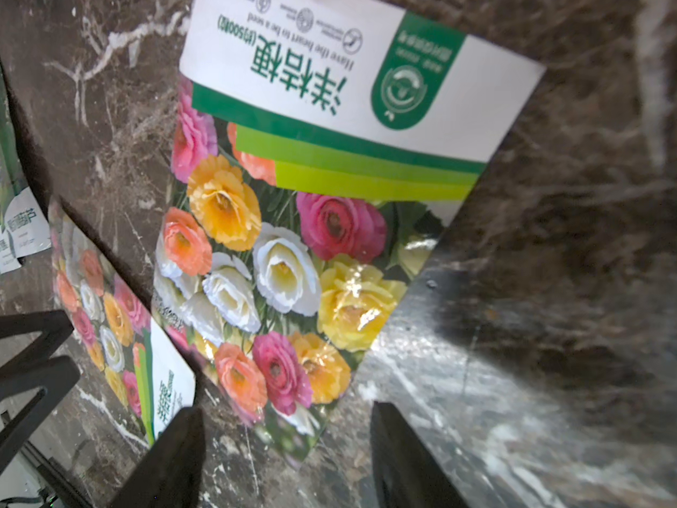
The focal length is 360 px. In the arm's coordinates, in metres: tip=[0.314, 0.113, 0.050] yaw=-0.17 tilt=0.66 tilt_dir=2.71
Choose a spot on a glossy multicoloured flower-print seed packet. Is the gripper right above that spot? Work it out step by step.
Glossy multicoloured flower-print seed packet: at (347, 115)
Spot straight below the gripper: (358, 344)
Error right in the image ≈ -0.008 m
Error up in the image ≈ 0.072 m
Image right, in the arm's axes = (cos(yaw), sin(yaw)) = (cos(-0.17), sin(-0.17)) = (0.986, -0.169)
Image up, in the arm's axes = (-sin(yaw), cos(yaw)) = (0.169, 0.986)
Move = error right * image right + error up * image up = -0.008 * (0.986, -0.169) + 0.072 * (0.169, 0.986) = (0.004, 0.072) m
Goal = tip + move = (0.314, 0.113) + (0.004, 0.072) = (0.318, 0.185) m
Length of the move = sqrt(0.004^2 + 0.072^2) = 0.072 m
Lined up (within 0.02 m)? 0.072 >= 0.02, so no
